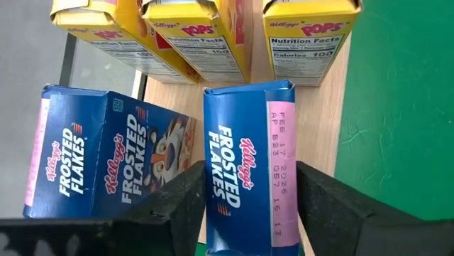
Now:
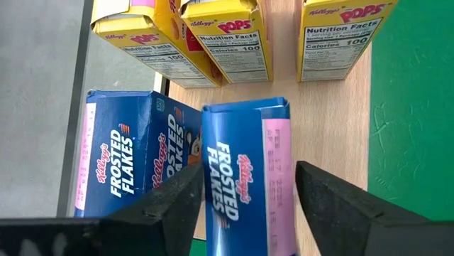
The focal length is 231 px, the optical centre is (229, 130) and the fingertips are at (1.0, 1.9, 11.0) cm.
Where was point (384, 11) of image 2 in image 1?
[343, 28]
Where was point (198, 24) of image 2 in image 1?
[160, 25]
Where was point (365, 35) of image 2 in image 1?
[330, 49]
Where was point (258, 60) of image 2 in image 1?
[230, 62]
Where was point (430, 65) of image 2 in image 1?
[405, 78]
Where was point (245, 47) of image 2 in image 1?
[214, 50]
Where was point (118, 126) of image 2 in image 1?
[70, 125]
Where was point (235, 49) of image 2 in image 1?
[204, 51]
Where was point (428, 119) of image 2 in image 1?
[398, 131]
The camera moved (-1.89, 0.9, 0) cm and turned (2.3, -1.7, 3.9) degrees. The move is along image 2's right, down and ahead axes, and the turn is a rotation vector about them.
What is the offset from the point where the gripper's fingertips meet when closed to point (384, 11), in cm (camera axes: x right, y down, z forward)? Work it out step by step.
Same point in image 1: (343, 28)
Lens distortion: small
Corrected for the turn = (343, 28) rotated by (-2.3, 1.7, -3.9) degrees = (343, 30)
Parallax in x = 343 − 384 = -41 px
Pixels from centre = 343 − 229 = 114 px
Depth = (focal length × move right − pixels from centre × move ahead) / parallax = (231 × (-1.89) − 114 × 0) / (-41) = (-436.59 − 0) / (-41) = -436.59 / (-41) = 10.6 cm
Right of the camera = (x − centre x) × depth / focal length = (384 − 229) × 10.6 / 231 = 7.1 cm
Down from the camera = (y − centre y) × depth / focal length = (11 − 130) × 10.6 / 231 = -5.5 cm
Offset = (right, down, depth) − fingertips = (7.1, -5.5, 10.6) − (1.0, 1.9, 11.0) = (6.1, -7.4, -0.4) cm
Between the fingers? no
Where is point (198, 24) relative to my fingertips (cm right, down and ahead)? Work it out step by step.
Same point in image 1: (160, 25)
Lens distortion: small
Corrected for the turn = (160, 25) rotated by (-2.3, 1.7, -3.9) degrees = (162, 41)
Parallax in x = 162 − 198 = -36 px
Pixels from centre = 162 − 229 = -67 px
Depth = (focal length × move right − pixels from centre × move ahead) / parallax = (231 × (-1.89) − (-67) × 0) / (-36) = (-436.59 − 0) / (-36) = -436.59 / (-36) = 12.1 cm
Right of the camera = (x − centre x) × depth / focal length = (198 − 229) × 12.1 / 231 = -1.6 cm
Down from the camera = (y − centre y) × depth / focal length = (24 − 130) × 12.1 / 231 = -5.6 cm
Offset = (right, down, depth) − fingertips = (-1.6, -5.6, 12.1) − (1.0, 1.9, 11.0) = (-2.6, -7.5, 1.1) cm
Between the fingers? no
